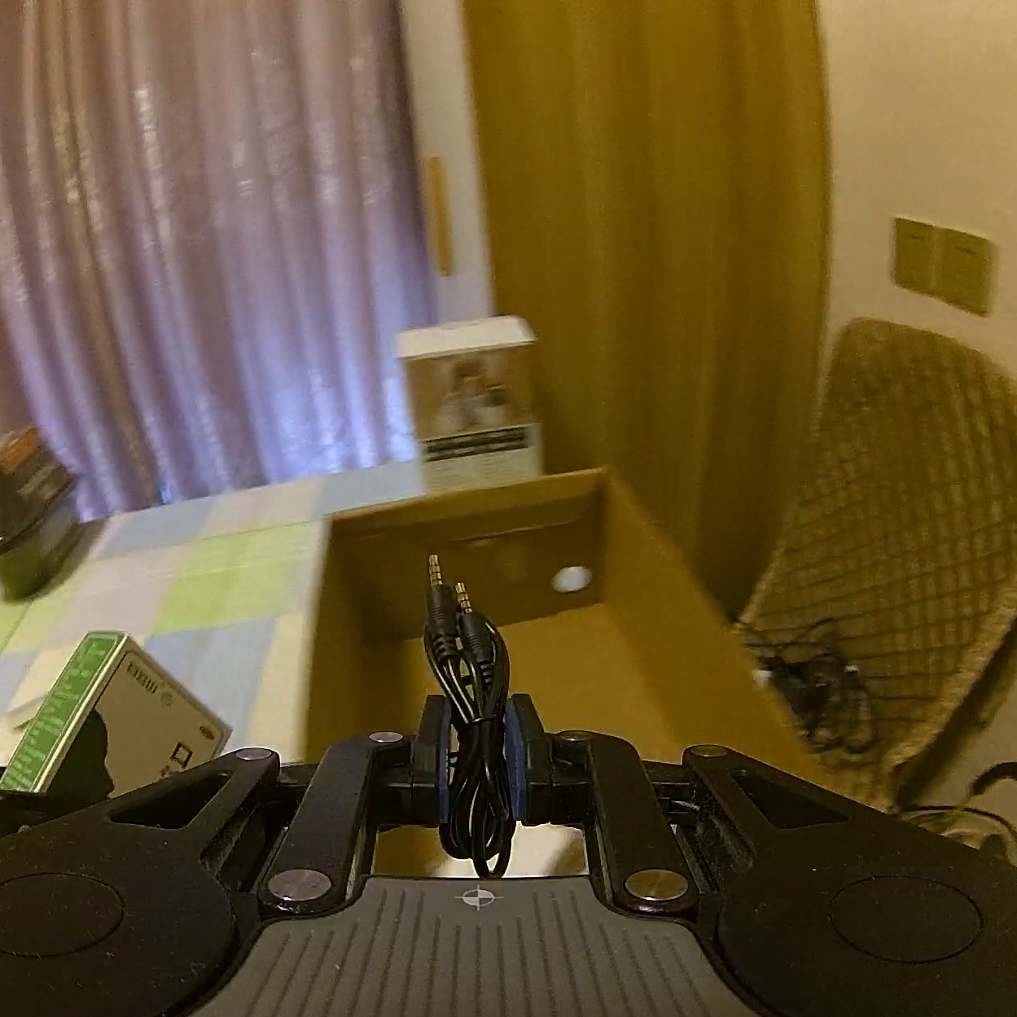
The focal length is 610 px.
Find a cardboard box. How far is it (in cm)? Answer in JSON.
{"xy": [467, 373], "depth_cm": 57.6}
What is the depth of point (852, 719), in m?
0.689
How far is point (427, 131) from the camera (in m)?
0.958
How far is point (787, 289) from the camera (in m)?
0.718
